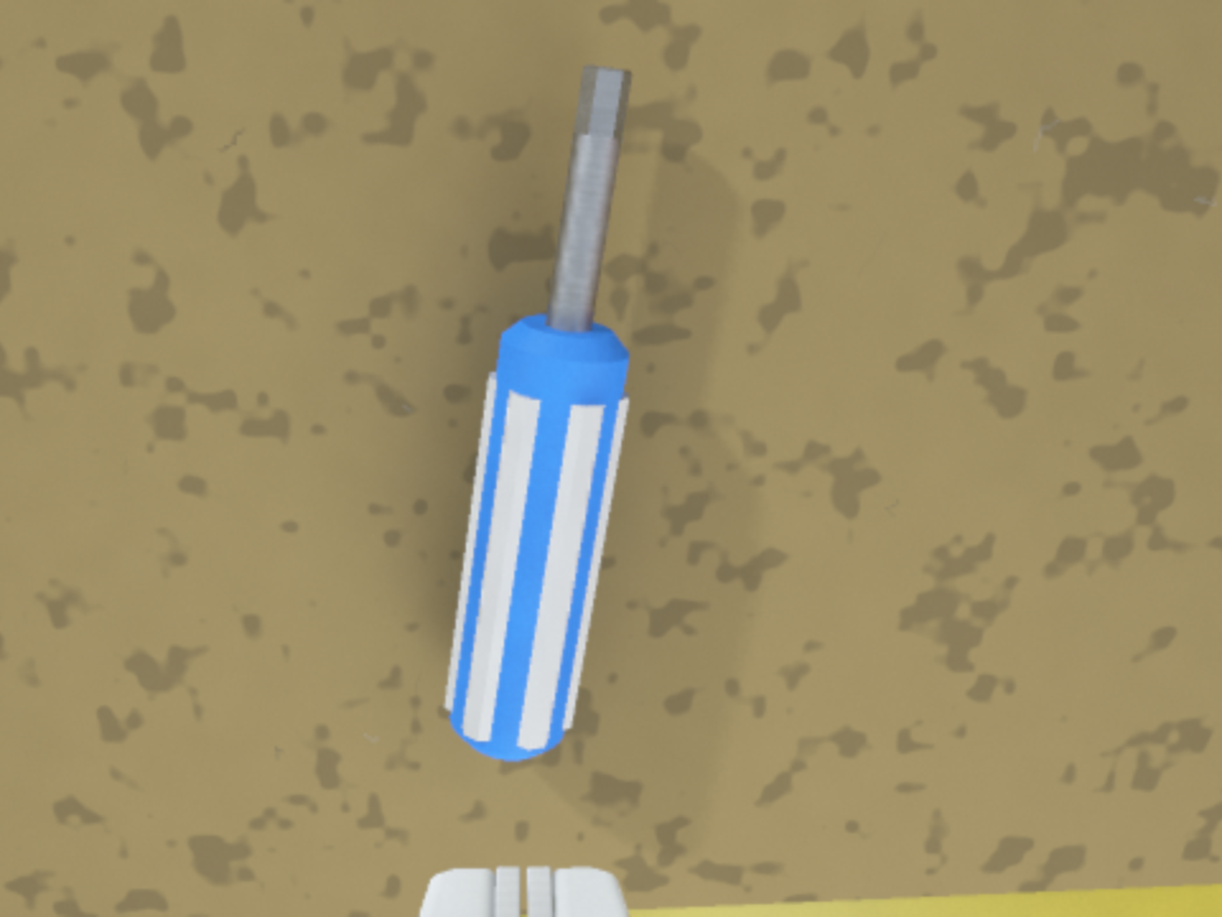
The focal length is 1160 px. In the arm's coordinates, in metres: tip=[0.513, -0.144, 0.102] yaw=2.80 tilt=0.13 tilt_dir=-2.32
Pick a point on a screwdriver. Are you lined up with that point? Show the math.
Screwdriver: pixel (546, 472)
Going straight down, the gripper lands at: (495, 534)
Error right in the picture ~ 0.008 m
Error up in the picture ~ 0.011 m
Picture right, in the arm's axes = (cos(yaw), sin(yaw)) = (cos(2.80), sin(2.80)) = (-0.942, 0.335)
Picture up, in the arm's axes = (-sin(yaw), cos(yaw)) = (-0.335, -0.942)
Move = error right * picture right + error up * picture up = 0.008 * (-0.942, 0.335) + 0.011 * (-0.335, -0.942) = (-0.011, -0.008) m
Target = tip + move = (0.513, -0.144) + (-0.011, -0.008) = (0.502, -0.152) m
Length of the move = sqrt((-0.011)**2 + (-0.008)**2) = 0.014 m
Lined up (within 0.02 m)? 0.014 < 0.02, so yes
